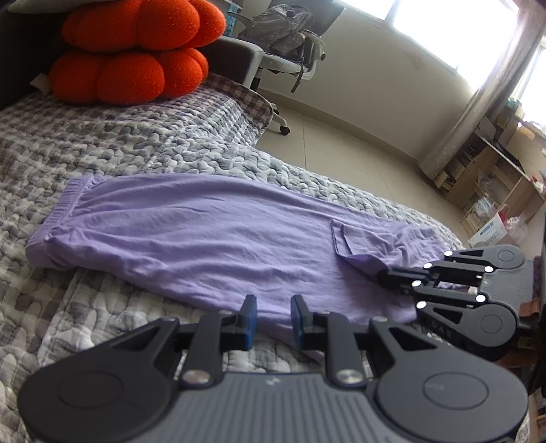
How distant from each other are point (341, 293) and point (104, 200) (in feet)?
0.746

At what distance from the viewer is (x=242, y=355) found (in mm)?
157

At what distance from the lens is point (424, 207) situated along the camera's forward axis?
1.642 meters

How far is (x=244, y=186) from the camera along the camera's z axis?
0.275 metres

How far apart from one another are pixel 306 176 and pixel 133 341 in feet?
1.085

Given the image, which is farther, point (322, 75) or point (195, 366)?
point (322, 75)

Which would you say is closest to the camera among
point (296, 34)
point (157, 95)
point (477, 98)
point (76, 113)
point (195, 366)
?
point (195, 366)

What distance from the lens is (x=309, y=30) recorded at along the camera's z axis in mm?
1198

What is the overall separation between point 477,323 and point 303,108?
2188mm

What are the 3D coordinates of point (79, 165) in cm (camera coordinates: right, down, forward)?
(-23.7, -7.4, 25.3)

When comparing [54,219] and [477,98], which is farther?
[477,98]

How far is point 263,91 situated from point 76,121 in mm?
1932

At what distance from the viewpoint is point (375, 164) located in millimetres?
1851

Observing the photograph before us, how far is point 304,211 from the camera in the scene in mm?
294

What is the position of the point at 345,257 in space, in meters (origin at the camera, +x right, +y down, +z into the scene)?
(0.074, 0.036, 0.258)

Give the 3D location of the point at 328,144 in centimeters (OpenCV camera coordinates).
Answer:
(38.6, -54.2, 176.0)

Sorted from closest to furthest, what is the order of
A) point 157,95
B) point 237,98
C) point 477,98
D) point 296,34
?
point 157,95, point 237,98, point 296,34, point 477,98

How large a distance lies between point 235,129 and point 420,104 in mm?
2108

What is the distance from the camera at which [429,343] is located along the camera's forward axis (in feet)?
0.222

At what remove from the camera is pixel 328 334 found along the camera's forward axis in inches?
3.33

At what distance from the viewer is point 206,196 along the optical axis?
250mm

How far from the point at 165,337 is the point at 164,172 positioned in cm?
23.1
